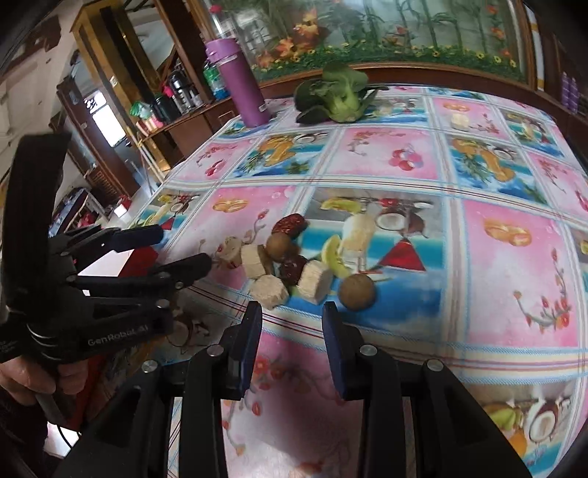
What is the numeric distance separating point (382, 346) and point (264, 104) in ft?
1.567

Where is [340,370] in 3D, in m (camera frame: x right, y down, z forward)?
(0.018, 0.044, 0.072)

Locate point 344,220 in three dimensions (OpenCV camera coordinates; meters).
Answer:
(0.045, -0.024, 0.185)

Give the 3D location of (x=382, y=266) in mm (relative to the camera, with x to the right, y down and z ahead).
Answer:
(63, 12, 148)

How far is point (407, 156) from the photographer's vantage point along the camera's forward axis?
21.5cm

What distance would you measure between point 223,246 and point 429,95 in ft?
1.472

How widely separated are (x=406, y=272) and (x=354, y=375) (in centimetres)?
9.4

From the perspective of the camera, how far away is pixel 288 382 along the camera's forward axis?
118mm

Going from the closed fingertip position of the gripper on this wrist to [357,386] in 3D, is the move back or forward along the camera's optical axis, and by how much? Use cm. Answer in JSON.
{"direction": "back", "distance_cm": 6.5}

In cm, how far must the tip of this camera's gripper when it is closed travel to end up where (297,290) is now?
2.9

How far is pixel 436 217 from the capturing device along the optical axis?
0.513ft

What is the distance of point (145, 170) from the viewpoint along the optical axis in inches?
70.83

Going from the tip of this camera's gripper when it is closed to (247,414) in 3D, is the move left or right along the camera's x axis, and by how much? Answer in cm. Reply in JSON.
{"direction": "left", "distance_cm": 2.8}

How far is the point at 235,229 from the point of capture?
223mm

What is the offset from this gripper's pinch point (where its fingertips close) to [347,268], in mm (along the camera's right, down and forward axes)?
(38, -22, 27)

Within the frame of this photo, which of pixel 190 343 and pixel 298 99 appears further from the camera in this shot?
pixel 298 99

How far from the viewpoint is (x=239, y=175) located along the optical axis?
0.294m

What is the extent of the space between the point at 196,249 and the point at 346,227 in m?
0.153

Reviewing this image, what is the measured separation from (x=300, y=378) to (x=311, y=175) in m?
0.201

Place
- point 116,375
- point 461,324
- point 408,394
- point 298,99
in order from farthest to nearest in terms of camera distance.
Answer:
point 298,99
point 116,375
point 461,324
point 408,394

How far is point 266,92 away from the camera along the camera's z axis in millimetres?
1083

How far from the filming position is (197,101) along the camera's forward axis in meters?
1.272

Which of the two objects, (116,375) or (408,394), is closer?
(408,394)

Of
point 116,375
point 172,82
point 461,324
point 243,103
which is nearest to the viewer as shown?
point 461,324

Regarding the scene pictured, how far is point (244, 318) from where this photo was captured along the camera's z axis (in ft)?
0.335

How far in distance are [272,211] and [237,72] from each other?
341 millimetres

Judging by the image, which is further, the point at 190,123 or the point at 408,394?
the point at 190,123
